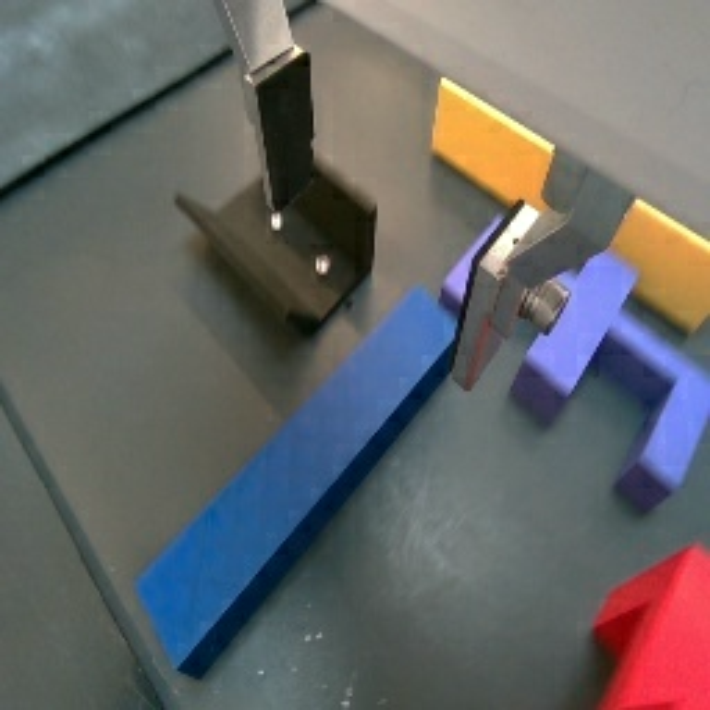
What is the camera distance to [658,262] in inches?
11.57

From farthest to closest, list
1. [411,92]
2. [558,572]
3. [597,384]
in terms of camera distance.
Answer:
[411,92]
[597,384]
[558,572]

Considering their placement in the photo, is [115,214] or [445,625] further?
[115,214]

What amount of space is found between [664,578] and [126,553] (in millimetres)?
264

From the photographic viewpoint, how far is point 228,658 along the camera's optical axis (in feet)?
0.713

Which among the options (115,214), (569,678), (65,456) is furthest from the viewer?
(115,214)

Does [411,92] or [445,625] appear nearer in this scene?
[445,625]

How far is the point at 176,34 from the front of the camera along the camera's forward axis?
42.9cm

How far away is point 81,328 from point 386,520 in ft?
0.771

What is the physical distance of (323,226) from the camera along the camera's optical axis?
33.5 centimetres

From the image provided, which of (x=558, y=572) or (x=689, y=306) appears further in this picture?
(x=689, y=306)

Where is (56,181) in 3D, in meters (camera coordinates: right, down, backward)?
(-0.253, -0.113, -0.373)

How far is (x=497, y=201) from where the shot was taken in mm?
365

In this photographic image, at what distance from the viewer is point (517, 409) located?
28.1cm

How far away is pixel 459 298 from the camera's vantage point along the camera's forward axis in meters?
0.282

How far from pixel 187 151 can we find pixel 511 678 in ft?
1.276

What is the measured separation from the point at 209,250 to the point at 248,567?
20.2 cm

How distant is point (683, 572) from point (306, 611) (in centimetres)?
17.0

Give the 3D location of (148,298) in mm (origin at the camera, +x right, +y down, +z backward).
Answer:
(-146, -31, -317)

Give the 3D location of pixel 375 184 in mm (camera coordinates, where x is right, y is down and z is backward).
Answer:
(25, -111, -374)

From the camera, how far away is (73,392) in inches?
11.14

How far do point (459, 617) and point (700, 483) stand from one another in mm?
164

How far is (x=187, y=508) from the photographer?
0.820ft
